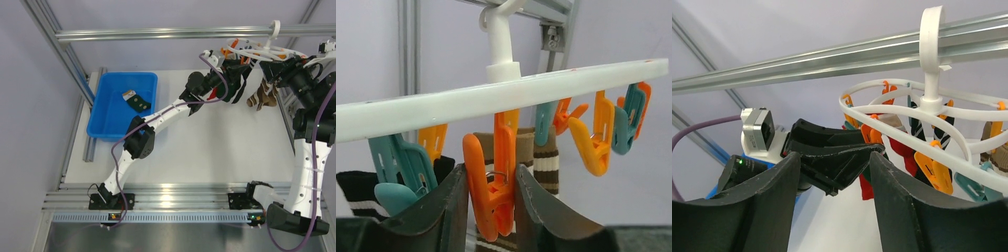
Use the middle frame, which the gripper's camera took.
The orange peg near (503, 197) and the point at (456, 208) are 51 mm apart.
The point at (481, 103) appears at a camera distance of 111 mm.
How much farther the point at (593, 16) is than the orange peg near (503, 197) from the camera: 302 mm.
From the lens, the point at (629, 44) is about 432 mm away.
